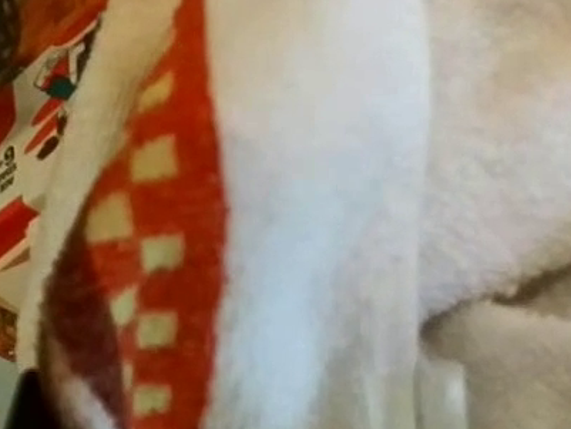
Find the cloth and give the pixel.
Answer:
(312,174)

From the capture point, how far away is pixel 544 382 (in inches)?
6.36

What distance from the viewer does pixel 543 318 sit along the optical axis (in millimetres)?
162

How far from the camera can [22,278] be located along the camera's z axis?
27.7cm

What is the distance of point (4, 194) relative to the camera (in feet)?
0.923

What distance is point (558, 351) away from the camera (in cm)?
16.1
